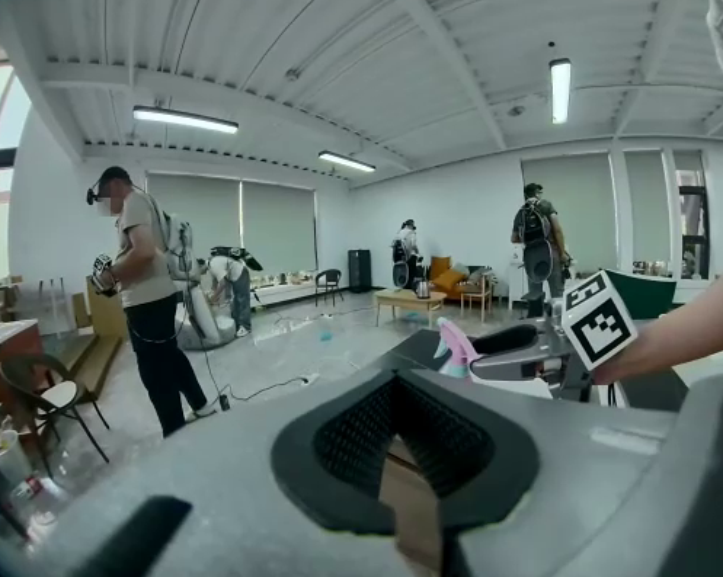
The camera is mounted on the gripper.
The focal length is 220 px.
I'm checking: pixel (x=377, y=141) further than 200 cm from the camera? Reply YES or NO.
YES.
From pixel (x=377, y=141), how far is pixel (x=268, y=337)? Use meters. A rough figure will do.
3.56 m.
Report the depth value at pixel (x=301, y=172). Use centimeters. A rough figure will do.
464 cm.
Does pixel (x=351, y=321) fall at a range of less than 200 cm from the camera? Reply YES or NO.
NO.
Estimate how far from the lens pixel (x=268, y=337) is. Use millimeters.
2915 mm.
